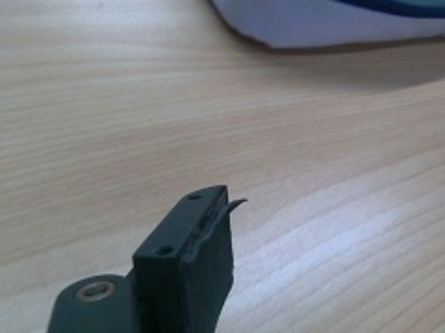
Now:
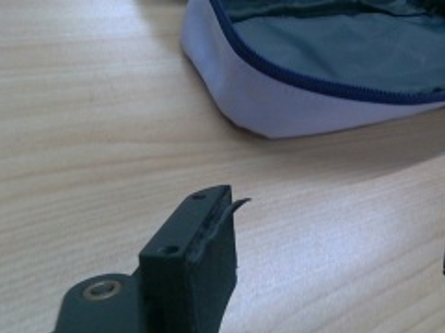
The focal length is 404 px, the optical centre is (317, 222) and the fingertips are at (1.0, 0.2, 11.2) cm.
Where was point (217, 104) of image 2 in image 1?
[222, 15]
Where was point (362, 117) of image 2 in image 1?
[364, 30]
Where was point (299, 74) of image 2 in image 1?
out of view
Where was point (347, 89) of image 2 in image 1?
out of view
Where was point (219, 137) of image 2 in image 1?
[224, 48]
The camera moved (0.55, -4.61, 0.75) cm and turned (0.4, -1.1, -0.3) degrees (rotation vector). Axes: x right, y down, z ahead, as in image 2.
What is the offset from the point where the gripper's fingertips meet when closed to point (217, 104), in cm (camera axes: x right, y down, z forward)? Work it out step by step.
Same point in image 1: (222, 15)
Lens distortion: small
With the camera's turn undone = (222, 15) rotated by (-0.4, 1.1, 0.3) degrees = (232, 19)
Disparity in y = 19 − 104 = -85 px
Pixels from centre = 19 − 222 = -203 px
Depth = (focal length × move down − pixels from centre × move ahead) ÷ disparity = (404 × (-4.61) − (-203) × 0.75) ÷ (-85) = (-1862.44 − (-152.25)) ÷ (-85) = -1710.19 ÷ (-85) = 20.1 cm
Right of the camera = (x − centre x) × depth ÷ focal length = (217 − 317) × 20.1 ÷ 404 = -5.0 cm
Down from the camera = (y − centre y) × depth ÷ focal length = (104 − 222) × 20.1 ÷ 404 = -5.9 cm
From the fingertips = (right, down, depth) − fingertips = (-5.0, -5.9, 20.1) − (1.0, 0.2, 11.2) = (-6.0, -6.1, 8.9) cm
If I closed now, would that point be between the fingertips? no
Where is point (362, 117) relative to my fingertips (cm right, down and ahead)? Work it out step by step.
Same point in image 1: (364, 30)
Lens distortion: small
With the camera's turn undone = (364, 30) rotated by (-0.4, 1.1, 0.3) degrees = (373, 33)
Disparity in y = 33 − 117 = -84 px
Pixels from centre = 33 − 222 = -189 px
Depth = (focal length × move down − pixels from centre × move ahead) ÷ disparity = (404 × (-4.61) − (-189) × 0.75) ÷ (-84) = (-1862.44 − (-141.75)) ÷ (-84) = -1720.69 ÷ (-84) = 20.5 cm
Right of the camera = (x − centre x) × depth ÷ focal length = (362 − 317) × 20.5 ÷ 404 = 2.3 cm
Down from the camera = (y − centre y) × depth ÷ focal length = (117 − 222) × 20.5 ÷ 404 = -5.3 cm
From the fingertips = (right, down, depth) − fingertips = (2.3, -5.3, 20.5) − (1.0, 0.2, 11.2) = (1.3, -5.5, 9.3) cm
If I closed now, would that point be between the fingertips? no
